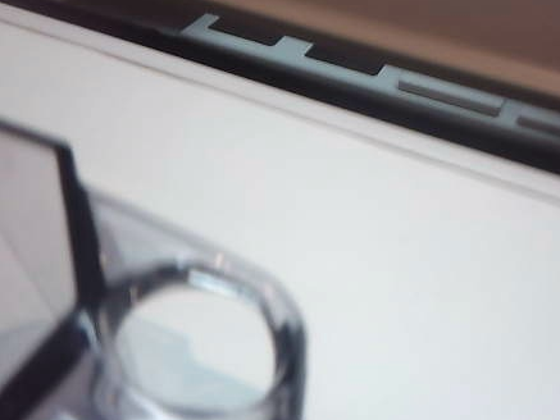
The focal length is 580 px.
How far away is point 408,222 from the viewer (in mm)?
223

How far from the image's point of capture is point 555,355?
179 mm

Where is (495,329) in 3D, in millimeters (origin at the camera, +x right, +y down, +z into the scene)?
(71, 40, 186)

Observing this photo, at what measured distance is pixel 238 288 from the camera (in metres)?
0.203

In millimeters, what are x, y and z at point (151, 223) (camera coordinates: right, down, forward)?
(-48, 5, 226)

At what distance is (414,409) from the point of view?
0.553 ft

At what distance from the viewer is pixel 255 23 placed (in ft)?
1.104

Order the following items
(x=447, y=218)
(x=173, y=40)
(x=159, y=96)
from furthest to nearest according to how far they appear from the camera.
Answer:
(x=173, y=40) → (x=159, y=96) → (x=447, y=218)

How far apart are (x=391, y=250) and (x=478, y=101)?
110 mm

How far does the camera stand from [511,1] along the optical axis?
289 millimetres

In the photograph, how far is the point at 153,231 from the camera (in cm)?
22.3

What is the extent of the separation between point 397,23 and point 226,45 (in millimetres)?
96

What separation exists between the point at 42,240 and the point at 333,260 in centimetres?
10.6

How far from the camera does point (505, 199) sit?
230mm

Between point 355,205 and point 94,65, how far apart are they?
16.0cm

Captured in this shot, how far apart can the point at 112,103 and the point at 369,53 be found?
0.134 metres

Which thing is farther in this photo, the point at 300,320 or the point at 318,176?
the point at 318,176

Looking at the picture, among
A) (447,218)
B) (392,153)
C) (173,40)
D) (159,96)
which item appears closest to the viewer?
(447,218)

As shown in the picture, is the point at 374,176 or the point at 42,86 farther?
the point at 42,86

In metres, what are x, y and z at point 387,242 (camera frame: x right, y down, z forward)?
(0.040, 0.012, 0.215)

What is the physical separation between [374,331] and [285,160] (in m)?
0.091

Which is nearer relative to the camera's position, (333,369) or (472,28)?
(333,369)

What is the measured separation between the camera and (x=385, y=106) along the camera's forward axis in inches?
10.92
